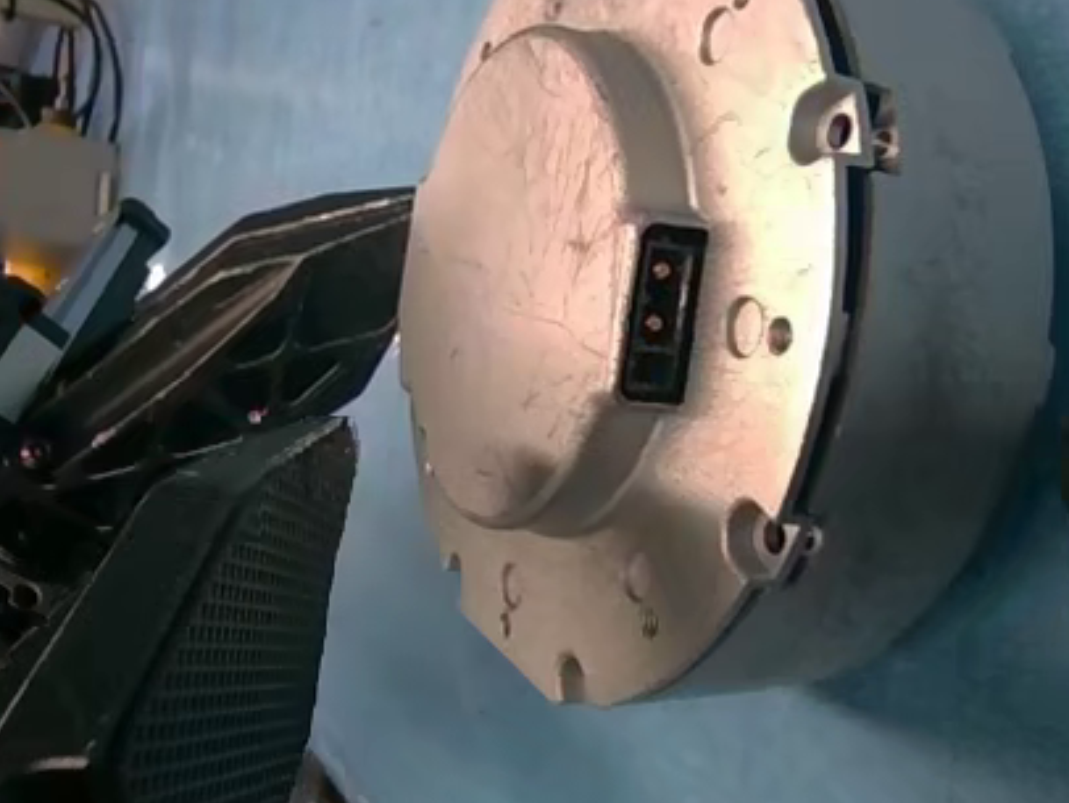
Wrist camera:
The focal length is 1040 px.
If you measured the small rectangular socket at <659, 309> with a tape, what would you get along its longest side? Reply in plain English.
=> In real life, the small rectangular socket at <659, 309> is about 1.6 cm long.
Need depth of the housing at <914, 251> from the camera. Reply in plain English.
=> The depth of the housing at <914, 251> is 9.1 cm.
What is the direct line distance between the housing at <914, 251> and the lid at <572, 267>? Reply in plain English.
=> The 3D distance between the housing at <914, 251> and the lid at <572, 267> comes to 3.3 cm.
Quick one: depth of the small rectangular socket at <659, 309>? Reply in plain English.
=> From where the picture was taken, the small rectangular socket at <659, 309> is about 9.7 cm away.
